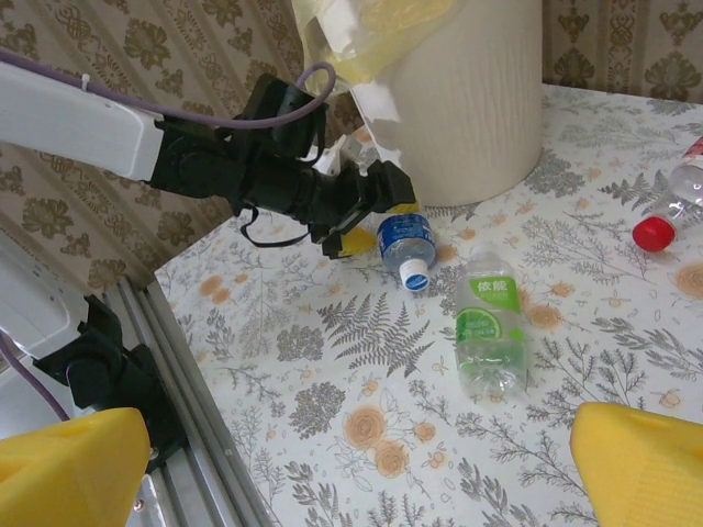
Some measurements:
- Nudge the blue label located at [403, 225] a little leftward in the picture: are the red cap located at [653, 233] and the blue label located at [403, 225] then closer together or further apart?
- further apart
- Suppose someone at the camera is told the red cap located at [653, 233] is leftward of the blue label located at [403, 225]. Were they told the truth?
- no
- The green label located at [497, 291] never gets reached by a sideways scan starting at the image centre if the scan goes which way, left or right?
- left
